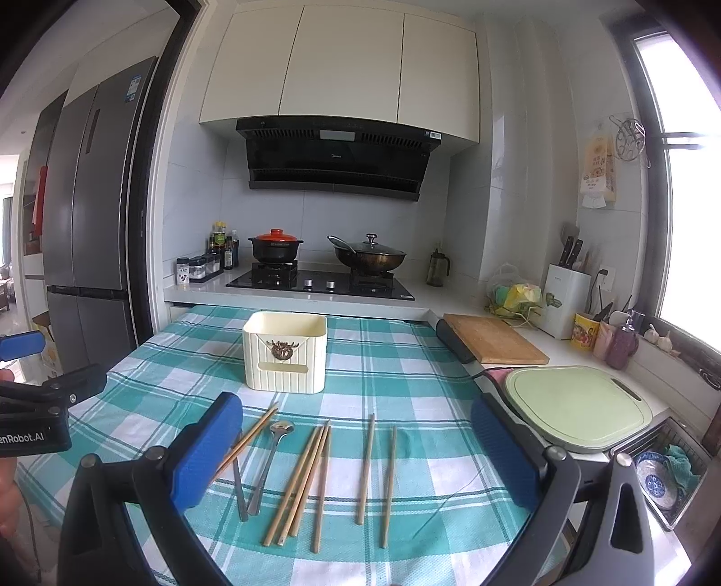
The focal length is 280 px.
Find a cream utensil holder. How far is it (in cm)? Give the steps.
Location: (284, 346)
Edge pixels: (243, 350), (326, 354)
Apparent size = sqrt((326 - 243)^2 + (354 - 350)^2) = 83 px
True size ≈ 15.9 cm
Depth = focal length * true size / apparent size = 280 * 15.9 / 83 = 53.6 cm
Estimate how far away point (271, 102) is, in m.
0.886
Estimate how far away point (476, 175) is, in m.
1.046
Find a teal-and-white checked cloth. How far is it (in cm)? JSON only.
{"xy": [456, 517], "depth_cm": 26.8}
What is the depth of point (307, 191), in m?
1.376
